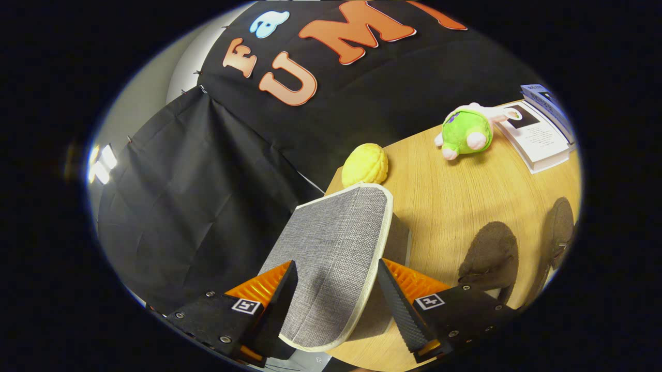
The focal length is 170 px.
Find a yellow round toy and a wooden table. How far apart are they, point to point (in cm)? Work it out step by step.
Yellow round toy: at (365, 164), depth ≈ 47.4 cm
Wooden table: at (440, 196), depth ≈ 32.3 cm
Gap across the image ≈ 17.7 cm
Depth gap = 47.4 − 32.3 = 15.1 cm
Distance = √(gap across the image² + depth gap²) = √(17.7² + 15.1²) = 23.3 cm
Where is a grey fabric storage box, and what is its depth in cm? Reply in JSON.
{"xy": [401, 242], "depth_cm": 26.5}
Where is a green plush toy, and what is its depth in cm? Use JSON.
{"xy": [465, 132], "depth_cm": 24.6}
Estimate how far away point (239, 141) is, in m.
0.851
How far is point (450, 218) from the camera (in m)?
0.270
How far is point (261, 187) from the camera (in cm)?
89.0
